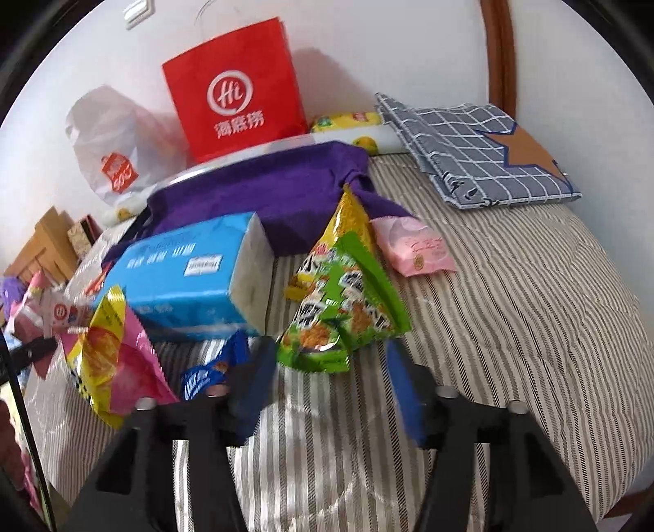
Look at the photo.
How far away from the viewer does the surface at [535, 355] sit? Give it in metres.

0.124 metres

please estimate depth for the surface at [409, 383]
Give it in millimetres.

79 millimetres

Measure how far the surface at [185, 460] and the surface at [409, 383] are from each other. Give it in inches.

5.8 inches

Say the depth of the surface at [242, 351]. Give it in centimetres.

14.4 centimetres

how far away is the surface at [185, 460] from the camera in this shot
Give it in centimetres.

10.9 centimetres

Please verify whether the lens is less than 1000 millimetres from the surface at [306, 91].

yes

